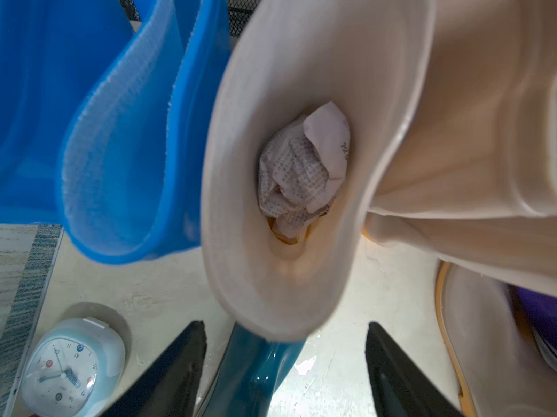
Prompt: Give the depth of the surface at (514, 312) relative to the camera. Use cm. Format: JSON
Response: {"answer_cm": 27.3}

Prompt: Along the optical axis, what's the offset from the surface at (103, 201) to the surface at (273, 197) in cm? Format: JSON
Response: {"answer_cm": 10.5}

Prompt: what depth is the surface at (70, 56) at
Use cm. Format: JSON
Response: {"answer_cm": 11.1}

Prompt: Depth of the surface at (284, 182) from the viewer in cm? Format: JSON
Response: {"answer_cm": 17.5}

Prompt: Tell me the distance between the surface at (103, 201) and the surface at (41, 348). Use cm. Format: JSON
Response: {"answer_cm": 33.7}

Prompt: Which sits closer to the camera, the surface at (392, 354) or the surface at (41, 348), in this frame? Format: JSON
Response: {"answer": "surface at (392, 354)"}

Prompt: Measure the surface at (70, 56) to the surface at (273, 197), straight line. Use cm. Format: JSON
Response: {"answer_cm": 13.6}

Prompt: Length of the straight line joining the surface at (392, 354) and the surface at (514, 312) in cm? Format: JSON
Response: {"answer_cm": 32.2}

